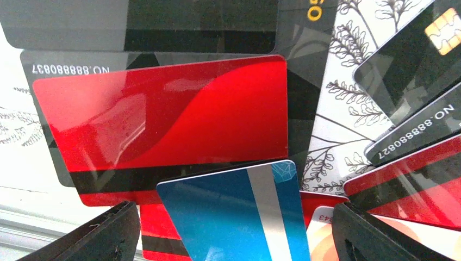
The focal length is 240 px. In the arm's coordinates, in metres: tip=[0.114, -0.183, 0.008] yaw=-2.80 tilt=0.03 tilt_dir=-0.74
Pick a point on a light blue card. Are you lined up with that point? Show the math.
Light blue card: at (234, 207)
Spot straight below the gripper: (236, 213)
Offset right in the picture ≈ -0.001 m
Offset up in the picture ≈ 0.003 m
Picture right, in the arm's axes = (cos(yaw), sin(yaw)) = (cos(-2.80), sin(-2.80)) = (-0.942, -0.335)
Picture up, in the arm's axes = (-sin(yaw), cos(yaw)) = (0.335, -0.942)
Move = offset right × picture right + offset up × picture up = -0.001 × (-0.942, -0.335) + 0.003 × (0.335, -0.942) = (0.002, -0.002) m
New position = tip + move = (0.114, -0.183) + (0.002, -0.002) = (0.116, -0.185) m
Length of the move = √(0.002² + (-0.002)²) = 0.003 m
Lined up (within 0.02 m)? 0.003 < 0.02, so yes
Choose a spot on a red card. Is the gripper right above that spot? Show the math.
Red card: at (151, 124)
Spot straight below the gripper: (236, 213)
Offset right in the picture ≈ -0.030 m
Offset up in the picture ≈ 0.038 m
Picture right, in the arm's axes = (cos(yaw), sin(yaw)) = (cos(-2.80), sin(-2.80)) = (-0.942, -0.335)
Picture up, in the arm's axes = (-sin(yaw), cos(yaw)) = (0.335, -0.942)
Move = offset right × picture right + offset up × picture up = -0.030 × (-0.942, -0.335) + 0.038 × (0.335, -0.942) = (0.041, -0.026) m
New position = tip + move = (0.114, -0.183) + (0.041, -0.026) = (0.155, -0.209) m
Length of the move = √(0.041² + (-0.026)²) = 0.049 m
Lined up (within 0.02 m)? 0.049 ≥ 0.02, so no
